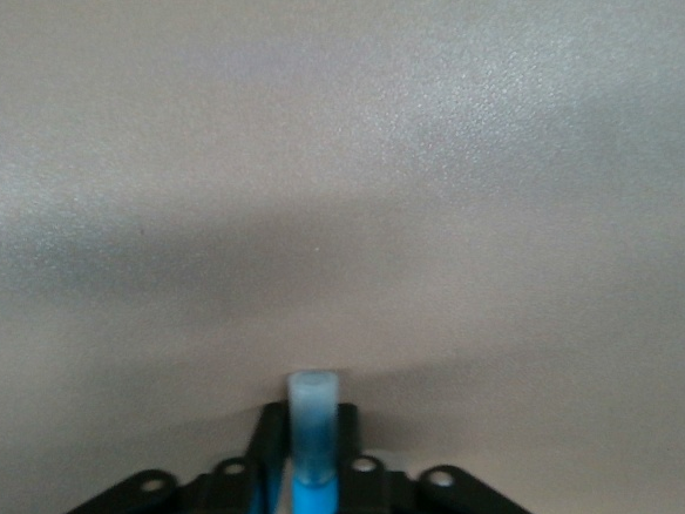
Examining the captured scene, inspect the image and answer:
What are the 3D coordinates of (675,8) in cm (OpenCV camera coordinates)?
(10.0, -7.4, 13.6)

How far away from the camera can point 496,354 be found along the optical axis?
152 mm

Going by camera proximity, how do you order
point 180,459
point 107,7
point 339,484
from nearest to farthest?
point 339,484
point 107,7
point 180,459

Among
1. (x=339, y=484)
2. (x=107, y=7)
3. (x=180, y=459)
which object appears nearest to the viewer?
(x=339, y=484)

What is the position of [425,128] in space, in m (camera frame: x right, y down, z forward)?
(0.025, -0.039, 0.140)

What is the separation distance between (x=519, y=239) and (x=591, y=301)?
0.033m

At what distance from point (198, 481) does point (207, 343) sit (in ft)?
0.143

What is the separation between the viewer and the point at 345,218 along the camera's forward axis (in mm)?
144

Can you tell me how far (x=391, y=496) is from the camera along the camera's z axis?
10.8cm

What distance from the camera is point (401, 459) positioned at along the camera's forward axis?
6.19 inches

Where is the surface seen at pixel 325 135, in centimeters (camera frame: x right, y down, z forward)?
(-0.5, -3.7, 13.9)

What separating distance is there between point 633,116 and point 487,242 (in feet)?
0.195

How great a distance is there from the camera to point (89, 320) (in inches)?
5.76

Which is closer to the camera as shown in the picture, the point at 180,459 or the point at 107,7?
the point at 107,7

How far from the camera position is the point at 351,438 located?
134 mm

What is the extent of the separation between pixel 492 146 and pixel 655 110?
0.171 ft

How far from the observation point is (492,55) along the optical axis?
0.137 m

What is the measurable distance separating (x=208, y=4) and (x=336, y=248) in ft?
0.266

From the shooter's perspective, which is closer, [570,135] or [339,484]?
[339,484]

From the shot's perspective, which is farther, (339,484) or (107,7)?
(107,7)

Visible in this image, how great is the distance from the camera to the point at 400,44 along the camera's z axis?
5.34 inches

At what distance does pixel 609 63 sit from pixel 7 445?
9.13 inches

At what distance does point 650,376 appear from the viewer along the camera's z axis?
0.509 ft
